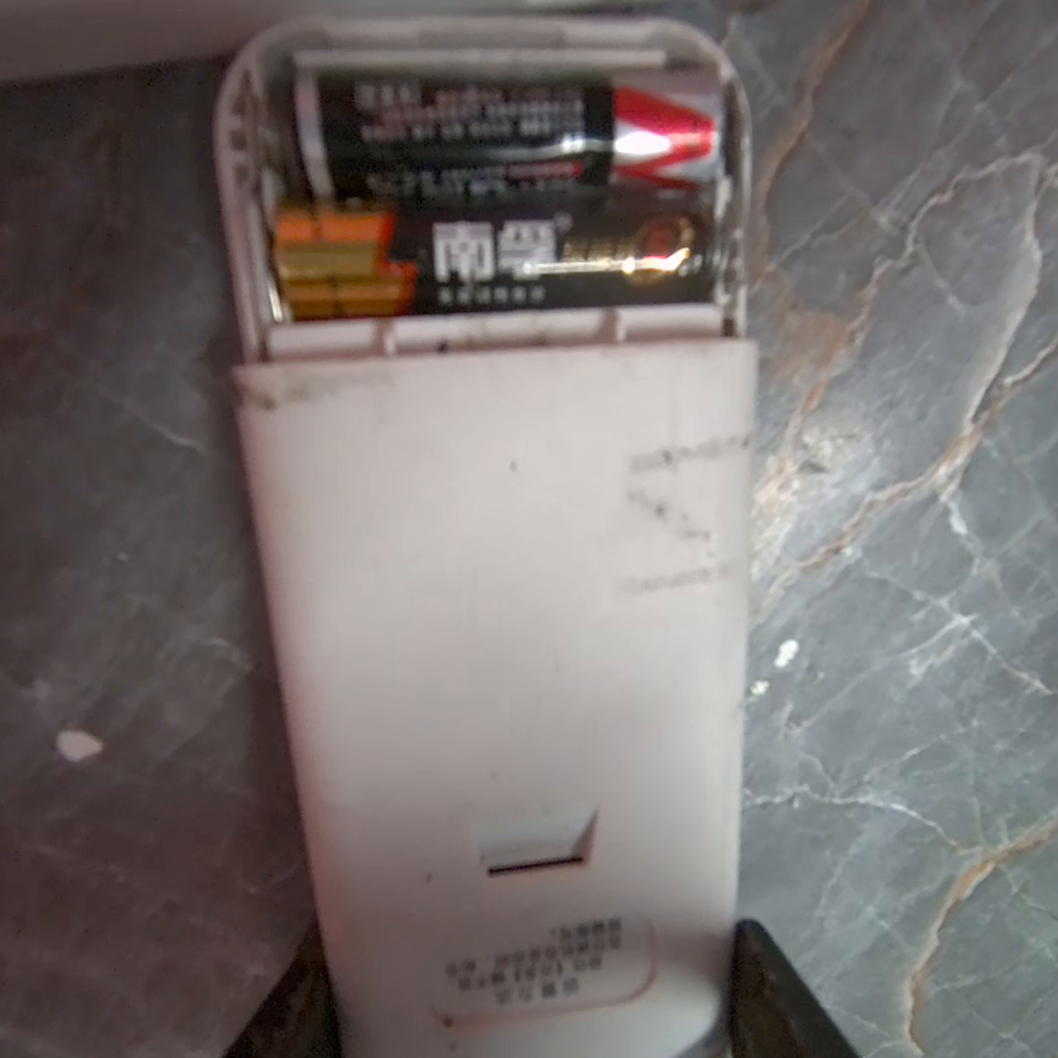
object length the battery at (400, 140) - 4.1 cm.
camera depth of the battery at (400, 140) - 6.3 cm.
